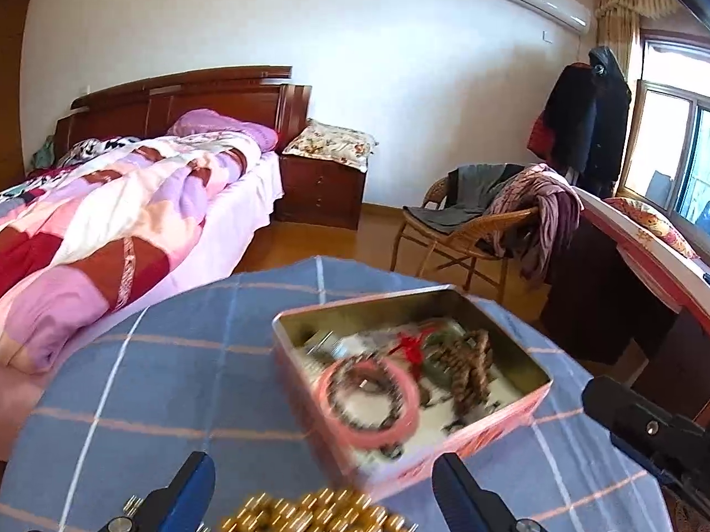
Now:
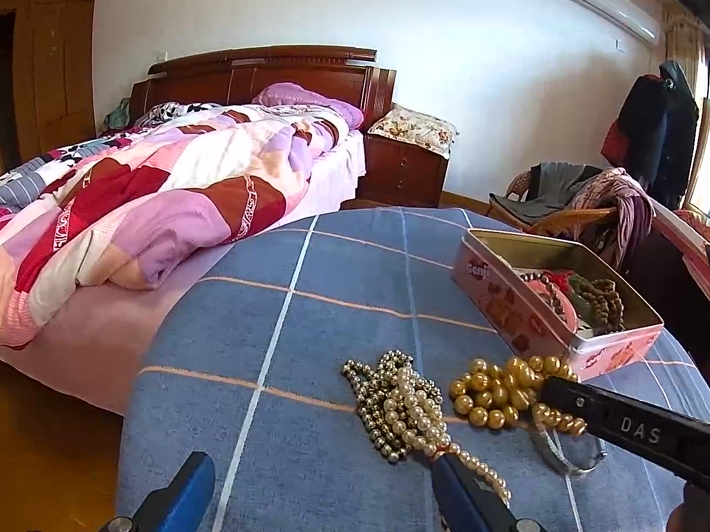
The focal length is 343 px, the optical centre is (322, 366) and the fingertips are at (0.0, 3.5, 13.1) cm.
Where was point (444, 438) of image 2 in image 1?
out of view
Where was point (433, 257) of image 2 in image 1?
[257, 343]
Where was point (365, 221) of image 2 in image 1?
[192, 306]
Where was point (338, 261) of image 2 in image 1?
[147, 373]
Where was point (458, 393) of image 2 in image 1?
out of view
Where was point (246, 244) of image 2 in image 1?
[71, 364]
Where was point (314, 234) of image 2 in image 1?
[131, 341]
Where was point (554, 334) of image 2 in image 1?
[339, 465]
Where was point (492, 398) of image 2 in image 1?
out of view
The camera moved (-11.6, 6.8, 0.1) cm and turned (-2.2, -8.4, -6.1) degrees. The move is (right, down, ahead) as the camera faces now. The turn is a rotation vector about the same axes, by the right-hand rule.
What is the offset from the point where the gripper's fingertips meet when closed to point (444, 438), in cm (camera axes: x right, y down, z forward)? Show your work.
Match in image 1: out of view, so can't triangulate
Depth ≈ 15.4 cm
Right of the camera ≈ 5.8 cm
Down from the camera ≈ 3.5 cm
From the fingertips = (right, down, depth) - fingertips = (5.8, 3.5, 15.4) - (0.0, 3.5, 13.1) = (5.8, 0.0, 2.3) cm
Between the fingers? no
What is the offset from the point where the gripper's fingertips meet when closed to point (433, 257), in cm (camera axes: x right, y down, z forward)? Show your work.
Match in image 1: (257, 343)
Lens distortion: too large to triangulate
Depth ≈ 29.8 cm
Right of the camera ≈ 10.4 cm
Down from the camera ≈ -10.2 cm
From the fingertips = (right, down, depth) - fingertips = (10.4, -10.2, 29.8) - (0.0, 3.5, 13.1) = (10.4, -13.7, 16.7) cm
Between the fingers? no
